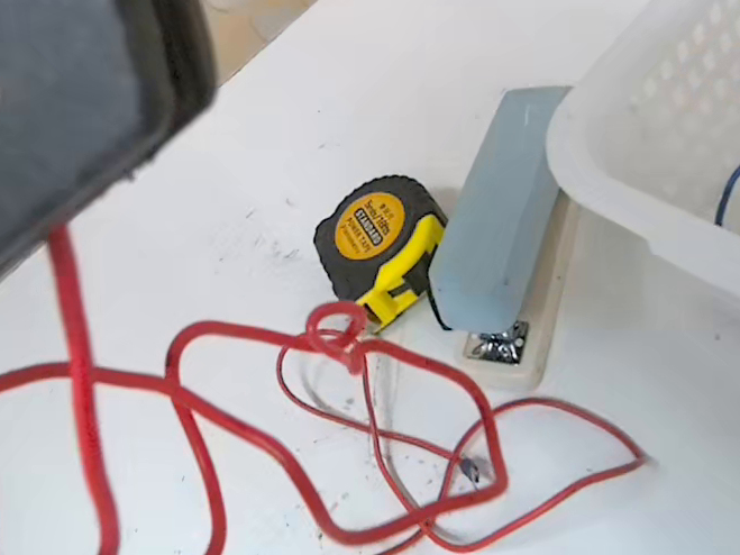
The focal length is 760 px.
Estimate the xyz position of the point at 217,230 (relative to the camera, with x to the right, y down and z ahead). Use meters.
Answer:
(-0.107, -0.031, 0.512)

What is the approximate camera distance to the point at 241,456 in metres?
0.404

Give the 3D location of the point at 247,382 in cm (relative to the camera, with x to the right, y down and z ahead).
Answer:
(-7.1, 5.4, 42.9)

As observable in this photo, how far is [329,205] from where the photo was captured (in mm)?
485

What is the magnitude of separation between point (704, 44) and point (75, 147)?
0.318m

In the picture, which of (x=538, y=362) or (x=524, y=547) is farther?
(x=538, y=362)

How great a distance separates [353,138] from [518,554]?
27.1 cm

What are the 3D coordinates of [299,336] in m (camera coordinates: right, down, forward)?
(-0.042, 0.029, 0.429)

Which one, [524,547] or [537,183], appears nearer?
[524,547]

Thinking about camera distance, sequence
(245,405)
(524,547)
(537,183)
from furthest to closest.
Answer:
1. (245,405)
2. (537,183)
3. (524,547)

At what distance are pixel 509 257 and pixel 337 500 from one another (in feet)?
0.440

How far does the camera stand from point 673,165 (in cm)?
33.7

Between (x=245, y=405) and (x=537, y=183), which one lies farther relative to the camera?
(x=245, y=405)

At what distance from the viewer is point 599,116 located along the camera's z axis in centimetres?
30.6

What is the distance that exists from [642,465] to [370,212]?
0.169 metres

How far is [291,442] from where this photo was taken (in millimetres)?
397

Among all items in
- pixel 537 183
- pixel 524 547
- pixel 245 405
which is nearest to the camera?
pixel 524 547

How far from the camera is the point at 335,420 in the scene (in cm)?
39.6

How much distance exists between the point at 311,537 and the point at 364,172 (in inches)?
8.57

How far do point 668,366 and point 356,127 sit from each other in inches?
9.79

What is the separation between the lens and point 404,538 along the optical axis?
0.351 metres

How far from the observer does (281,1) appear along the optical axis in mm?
691

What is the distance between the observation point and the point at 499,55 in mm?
504
